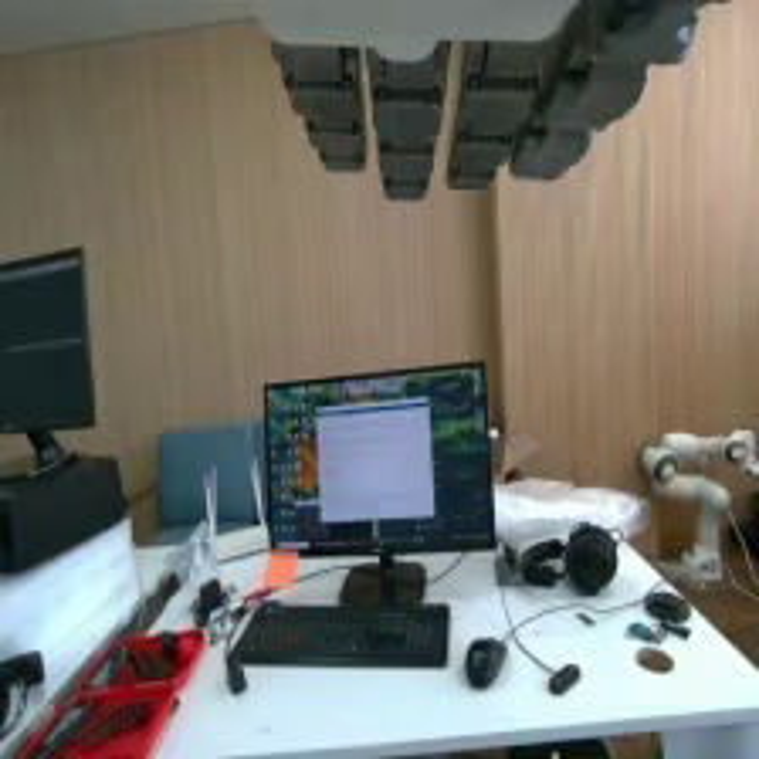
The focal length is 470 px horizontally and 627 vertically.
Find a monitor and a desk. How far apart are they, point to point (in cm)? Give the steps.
Monitor: at (377, 459), depth: about 111.4 cm
Desk: at (404, 699), depth: about 81.3 cm
Offset in the image plane: about 28.5 cm
Depth offset = 111.4 - 81.3 = 30.1 cm
Total distance = sqrt(offset in the image plane^2 + depth offset^2) = sqrt(28.5^2 + 30.1^2) = 41.5 cm
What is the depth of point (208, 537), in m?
1.262
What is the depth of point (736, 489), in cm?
274.6
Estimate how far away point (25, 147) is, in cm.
274.2
